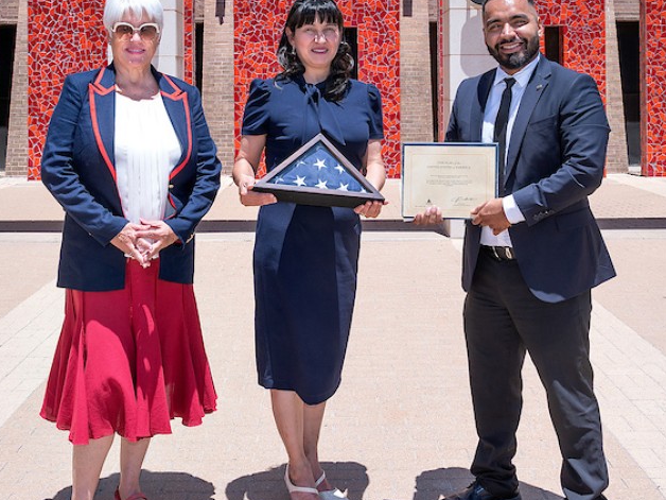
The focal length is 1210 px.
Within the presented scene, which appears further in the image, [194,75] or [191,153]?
[194,75]

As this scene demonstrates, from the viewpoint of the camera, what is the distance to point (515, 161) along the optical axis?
14.5ft

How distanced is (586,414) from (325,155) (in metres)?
1.34

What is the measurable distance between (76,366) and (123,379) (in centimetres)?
18

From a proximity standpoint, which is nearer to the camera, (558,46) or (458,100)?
(458,100)

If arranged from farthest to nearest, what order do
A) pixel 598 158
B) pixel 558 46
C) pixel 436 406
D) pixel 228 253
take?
pixel 558 46
pixel 228 253
pixel 436 406
pixel 598 158

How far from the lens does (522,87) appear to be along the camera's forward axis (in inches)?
176

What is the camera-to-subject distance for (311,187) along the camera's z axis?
4448mm

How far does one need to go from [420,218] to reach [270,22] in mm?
19972

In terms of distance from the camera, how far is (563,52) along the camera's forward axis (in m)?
24.3

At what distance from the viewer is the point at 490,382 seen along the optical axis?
472 centimetres

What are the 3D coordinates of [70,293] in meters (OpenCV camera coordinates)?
(-0.97, 0.16, 4.47)

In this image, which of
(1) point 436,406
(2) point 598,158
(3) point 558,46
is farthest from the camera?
(3) point 558,46

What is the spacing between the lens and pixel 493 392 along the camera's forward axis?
15.5 feet

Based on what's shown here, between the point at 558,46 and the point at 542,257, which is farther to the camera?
the point at 558,46

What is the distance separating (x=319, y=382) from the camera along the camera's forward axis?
15.5 ft

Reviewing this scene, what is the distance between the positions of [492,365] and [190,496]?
1.34 m

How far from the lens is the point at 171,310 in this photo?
457cm

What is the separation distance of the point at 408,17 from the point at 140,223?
2199 cm

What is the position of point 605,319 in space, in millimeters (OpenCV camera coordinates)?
(1964, 498, 8798)

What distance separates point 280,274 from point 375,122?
0.73 m

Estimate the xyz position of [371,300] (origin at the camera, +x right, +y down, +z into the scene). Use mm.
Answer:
(306, 403, 9616)

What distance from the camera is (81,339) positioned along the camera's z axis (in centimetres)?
443
